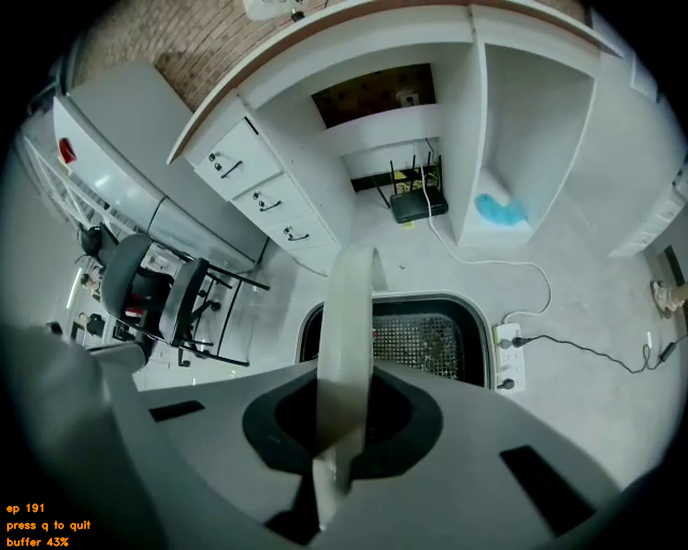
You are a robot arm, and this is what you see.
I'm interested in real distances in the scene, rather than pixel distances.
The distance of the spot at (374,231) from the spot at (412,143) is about 49.6 centimetres.
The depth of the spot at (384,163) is 78.1 centimetres.
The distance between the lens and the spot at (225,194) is 48.7 centimetres.
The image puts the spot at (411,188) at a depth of 76.1 centimetres.
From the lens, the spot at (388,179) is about 87.1 centimetres away.
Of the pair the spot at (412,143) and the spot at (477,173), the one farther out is the spot at (412,143).
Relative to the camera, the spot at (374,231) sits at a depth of 77.9 centimetres.
